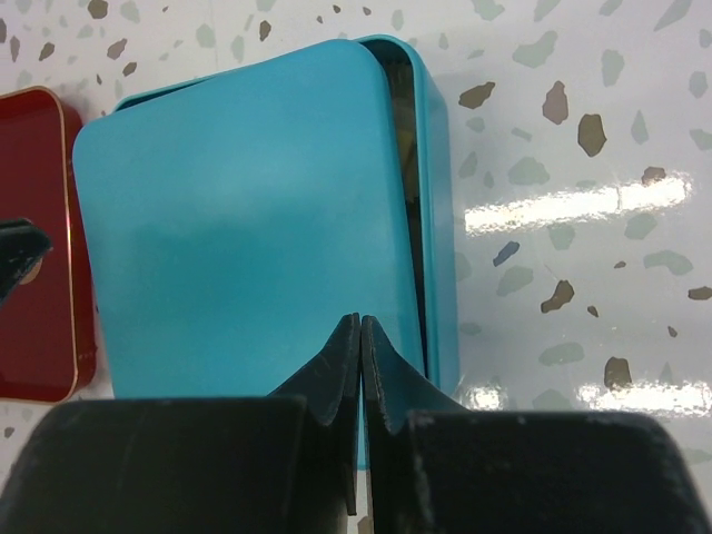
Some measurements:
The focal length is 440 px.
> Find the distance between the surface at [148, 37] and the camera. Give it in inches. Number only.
12.1
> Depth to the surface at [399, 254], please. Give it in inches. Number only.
6.9
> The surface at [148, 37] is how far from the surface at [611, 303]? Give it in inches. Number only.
13.5
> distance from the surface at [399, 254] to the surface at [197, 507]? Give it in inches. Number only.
5.9
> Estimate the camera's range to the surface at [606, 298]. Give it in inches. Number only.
8.3
